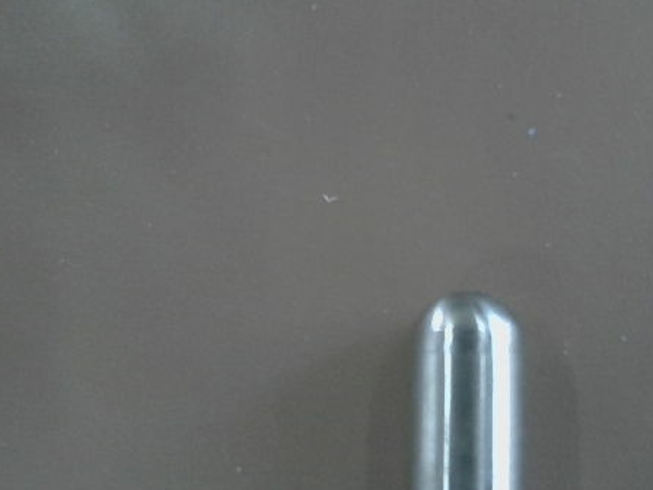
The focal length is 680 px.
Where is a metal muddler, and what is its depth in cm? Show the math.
Location: (468, 360)
Edges: (415, 446), (519, 447)
Size in pixels = sqrt((519 - 415)^2 + (447 - 446)^2) = 104 px
Actual size: about 2.4 cm
Distance = focal length * actual size / size in pixels = 680 * 2.4 / 104 = 15.7 cm
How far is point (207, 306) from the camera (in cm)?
16.5
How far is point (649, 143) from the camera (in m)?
0.161
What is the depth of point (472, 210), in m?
0.162
